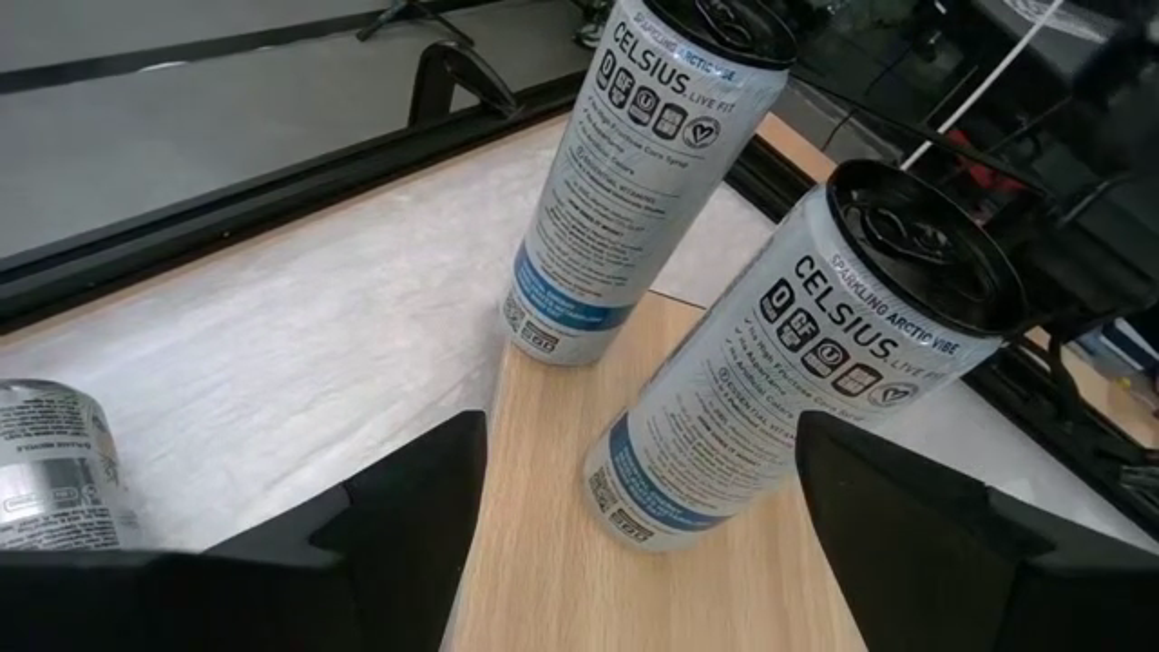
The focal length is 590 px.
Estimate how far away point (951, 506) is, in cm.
6.8
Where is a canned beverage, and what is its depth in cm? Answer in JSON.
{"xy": [66, 513], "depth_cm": 16.7}
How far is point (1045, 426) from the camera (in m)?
0.45
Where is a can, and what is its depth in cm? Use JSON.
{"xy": [694, 55], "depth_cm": 15.6}
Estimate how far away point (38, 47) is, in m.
1.36
